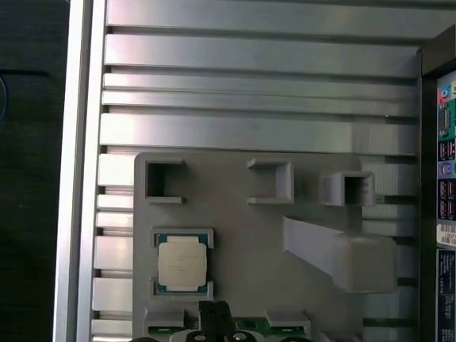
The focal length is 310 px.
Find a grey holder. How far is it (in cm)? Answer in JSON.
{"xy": [359, 262], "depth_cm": 15.7}
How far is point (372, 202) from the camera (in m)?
0.26
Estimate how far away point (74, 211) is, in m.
0.30
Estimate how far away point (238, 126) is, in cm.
30.5
